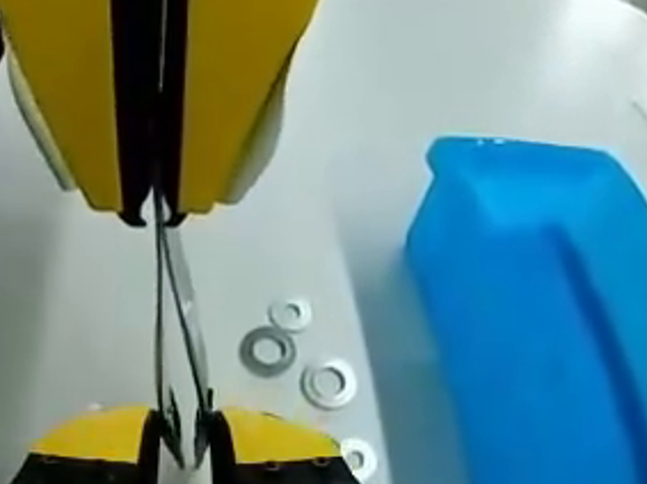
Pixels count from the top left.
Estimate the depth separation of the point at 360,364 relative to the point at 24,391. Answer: 43 mm.
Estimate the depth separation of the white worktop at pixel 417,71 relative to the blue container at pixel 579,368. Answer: 137 mm.
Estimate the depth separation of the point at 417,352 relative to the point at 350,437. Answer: 28 mm.
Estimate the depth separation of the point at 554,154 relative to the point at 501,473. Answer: 70 mm.
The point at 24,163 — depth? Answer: 193 mm.
